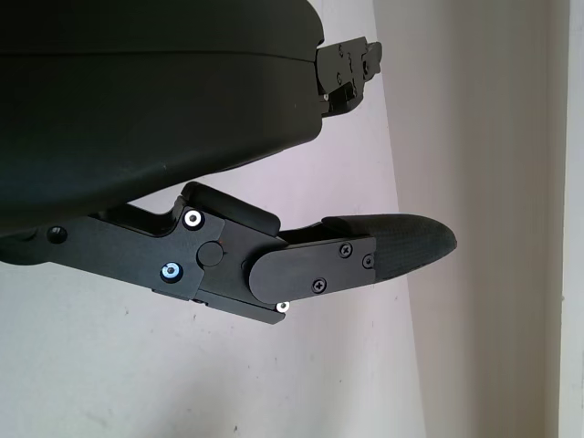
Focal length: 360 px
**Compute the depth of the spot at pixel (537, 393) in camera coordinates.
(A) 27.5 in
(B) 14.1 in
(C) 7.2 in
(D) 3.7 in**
B

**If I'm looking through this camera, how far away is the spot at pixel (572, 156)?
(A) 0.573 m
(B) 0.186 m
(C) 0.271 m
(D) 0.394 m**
C

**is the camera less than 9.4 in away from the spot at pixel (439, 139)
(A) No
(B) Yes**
A

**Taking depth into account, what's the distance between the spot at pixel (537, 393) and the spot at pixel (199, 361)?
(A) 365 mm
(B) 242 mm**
A

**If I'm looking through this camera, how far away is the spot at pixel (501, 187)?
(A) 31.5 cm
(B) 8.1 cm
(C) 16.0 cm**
A

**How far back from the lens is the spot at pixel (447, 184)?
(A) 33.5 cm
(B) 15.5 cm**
A

